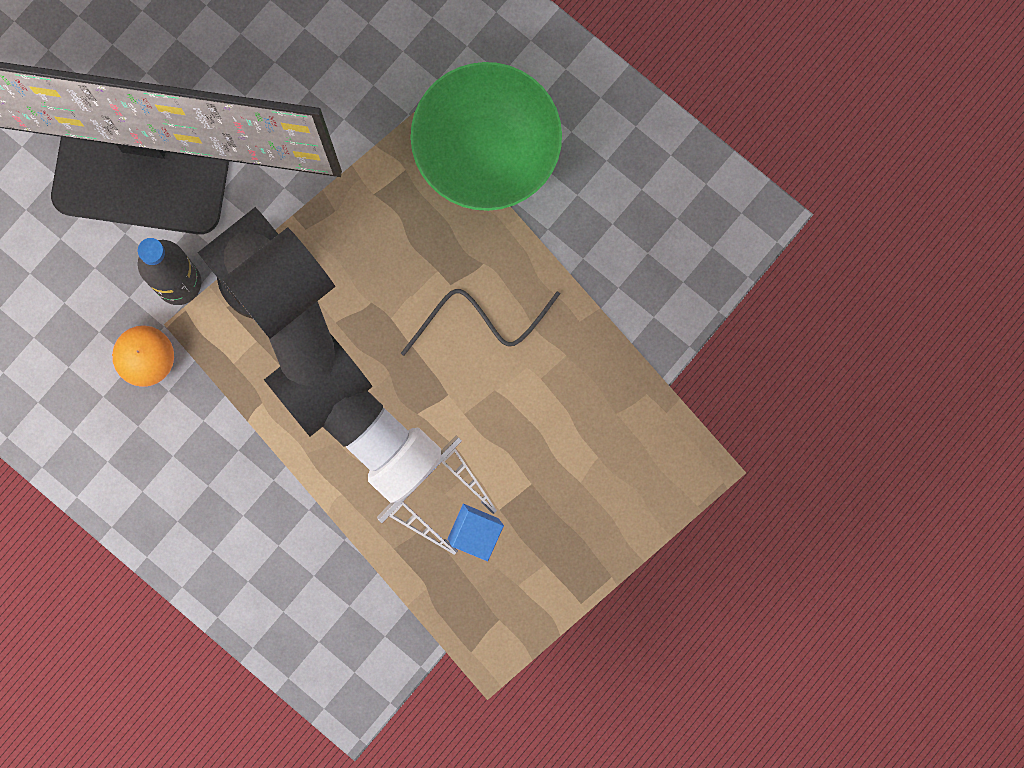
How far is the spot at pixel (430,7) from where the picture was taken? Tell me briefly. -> The depth of the spot at pixel (430,7) is 3.00 meters.
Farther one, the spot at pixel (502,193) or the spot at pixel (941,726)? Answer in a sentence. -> For the spot at pixel (502,193) versus the spot at pixel (941,726), the deeper object is the spot at pixel (941,726).
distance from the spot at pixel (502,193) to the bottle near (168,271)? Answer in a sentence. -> The direct distance between the spot at pixel (502,193) and the bottle near (168,271) works out to 0.45 meters.
